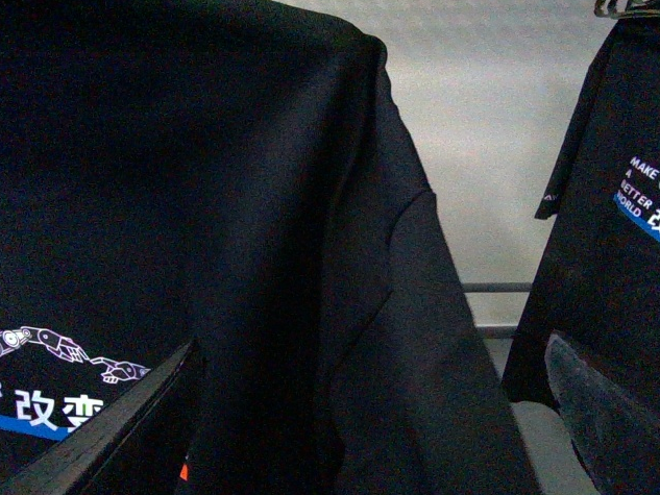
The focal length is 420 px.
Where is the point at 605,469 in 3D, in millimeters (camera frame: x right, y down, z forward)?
(56, 45, 83)

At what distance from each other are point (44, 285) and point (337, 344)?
15.3 centimetres

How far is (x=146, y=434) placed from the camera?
0.244ft

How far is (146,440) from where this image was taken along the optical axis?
75 mm

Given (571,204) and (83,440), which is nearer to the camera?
(83,440)

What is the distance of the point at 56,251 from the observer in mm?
197

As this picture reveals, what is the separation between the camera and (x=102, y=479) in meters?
0.064

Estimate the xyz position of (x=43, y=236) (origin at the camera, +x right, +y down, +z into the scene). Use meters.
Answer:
(-0.135, -0.005, 0.195)

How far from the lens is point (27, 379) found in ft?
0.753

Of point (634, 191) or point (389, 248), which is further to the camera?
point (634, 191)

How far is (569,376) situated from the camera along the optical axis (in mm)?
92

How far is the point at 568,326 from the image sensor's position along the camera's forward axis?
2.388 ft

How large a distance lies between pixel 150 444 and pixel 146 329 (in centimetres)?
14.1

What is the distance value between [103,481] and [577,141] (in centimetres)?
74.4

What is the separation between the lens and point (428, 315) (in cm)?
14.1

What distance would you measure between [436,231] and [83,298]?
0.575 feet

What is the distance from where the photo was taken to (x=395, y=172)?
0.518ft

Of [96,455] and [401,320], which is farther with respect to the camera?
[401,320]

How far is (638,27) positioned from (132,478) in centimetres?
73.0

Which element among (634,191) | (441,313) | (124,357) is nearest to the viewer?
(441,313)

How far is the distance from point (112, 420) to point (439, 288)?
10.5 cm

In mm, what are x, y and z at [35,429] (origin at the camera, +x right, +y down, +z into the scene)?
(-170, 106, 237)

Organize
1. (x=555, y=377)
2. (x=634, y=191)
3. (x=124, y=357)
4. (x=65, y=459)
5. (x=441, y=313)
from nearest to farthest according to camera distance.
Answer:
(x=65, y=459) < (x=555, y=377) < (x=441, y=313) < (x=124, y=357) < (x=634, y=191)
